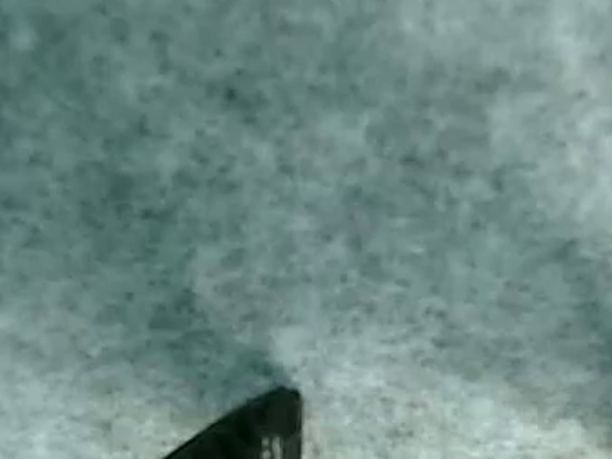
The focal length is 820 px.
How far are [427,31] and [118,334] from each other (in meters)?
0.058

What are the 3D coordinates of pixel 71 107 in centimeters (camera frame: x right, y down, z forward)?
(-2.6, -1.4, 9.5)

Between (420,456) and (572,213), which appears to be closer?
(572,213)

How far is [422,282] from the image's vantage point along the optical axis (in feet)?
0.337

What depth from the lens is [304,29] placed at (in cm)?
8.8

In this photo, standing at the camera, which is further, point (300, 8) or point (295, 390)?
point (295, 390)

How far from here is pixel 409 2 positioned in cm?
8.5

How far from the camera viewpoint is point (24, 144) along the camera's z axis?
0.322ft

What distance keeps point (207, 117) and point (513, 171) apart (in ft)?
0.116

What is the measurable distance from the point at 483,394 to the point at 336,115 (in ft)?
0.150

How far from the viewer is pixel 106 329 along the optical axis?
0.112 m

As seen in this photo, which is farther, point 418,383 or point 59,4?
point 418,383

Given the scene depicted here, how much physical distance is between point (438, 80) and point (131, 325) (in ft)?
0.172

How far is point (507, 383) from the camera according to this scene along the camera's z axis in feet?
0.361

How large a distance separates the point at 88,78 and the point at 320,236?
1.26 inches

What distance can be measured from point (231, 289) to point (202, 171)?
0.017 m

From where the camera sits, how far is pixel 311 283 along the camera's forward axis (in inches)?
4.13

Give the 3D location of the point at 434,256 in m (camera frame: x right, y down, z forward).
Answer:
(0.016, 0.003, 0.101)

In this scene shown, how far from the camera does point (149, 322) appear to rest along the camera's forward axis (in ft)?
0.363

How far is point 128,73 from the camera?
93 mm

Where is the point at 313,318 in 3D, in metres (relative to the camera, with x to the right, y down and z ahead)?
(0.001, 0.012, 0.108)
